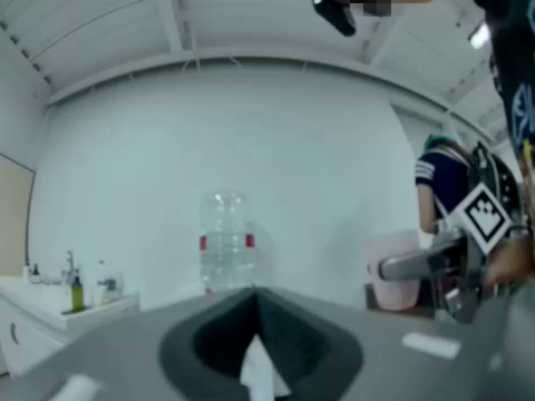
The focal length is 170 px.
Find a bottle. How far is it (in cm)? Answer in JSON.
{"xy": [226, 243], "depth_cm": 62.7}
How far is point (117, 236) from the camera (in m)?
0.869
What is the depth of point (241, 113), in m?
1.228
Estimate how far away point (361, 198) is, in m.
1.075
